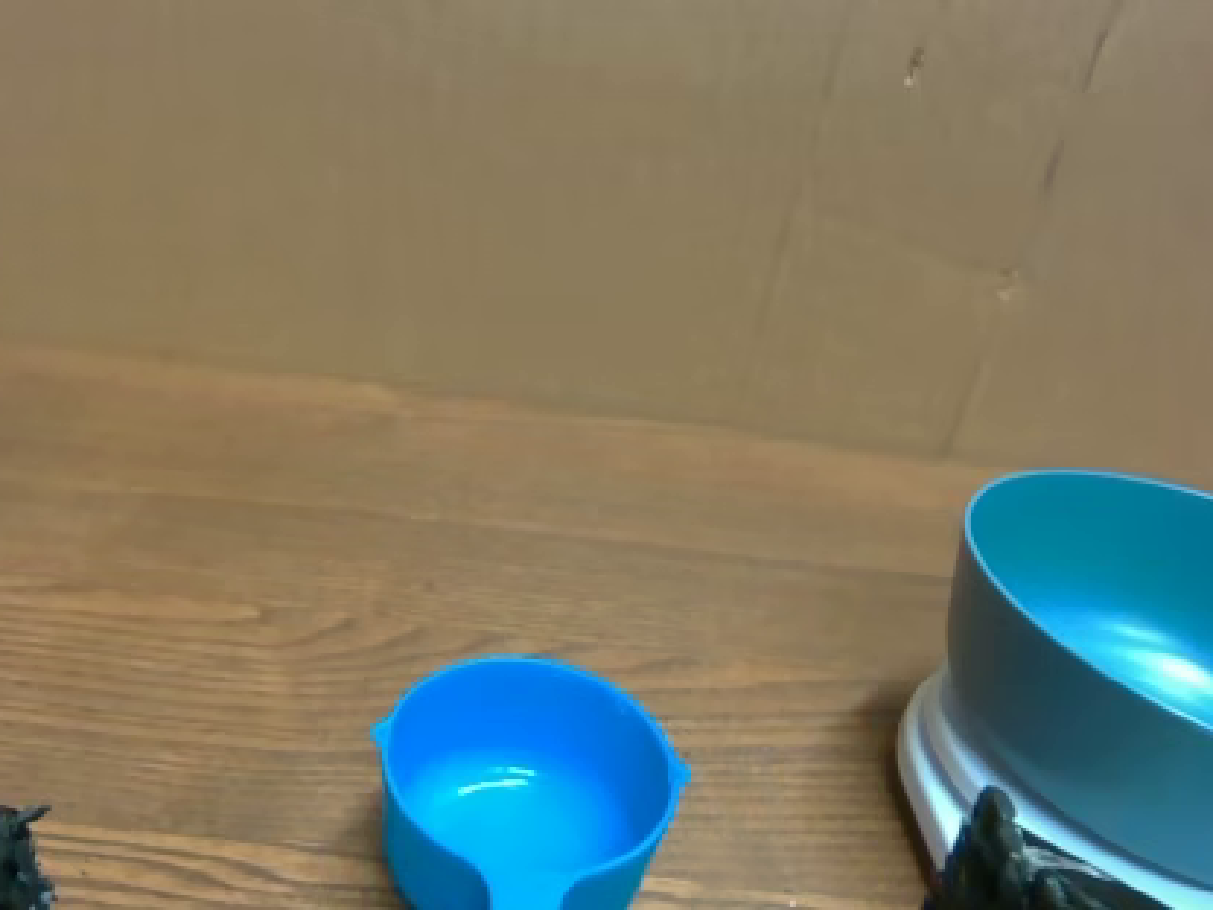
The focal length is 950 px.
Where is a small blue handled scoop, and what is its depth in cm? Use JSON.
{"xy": [535, 771], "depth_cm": 32.2}
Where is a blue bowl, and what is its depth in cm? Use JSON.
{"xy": [1194, 651], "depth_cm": 36.0}
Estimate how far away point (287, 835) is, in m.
0.297
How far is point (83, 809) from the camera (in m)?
0.296
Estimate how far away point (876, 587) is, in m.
0.472
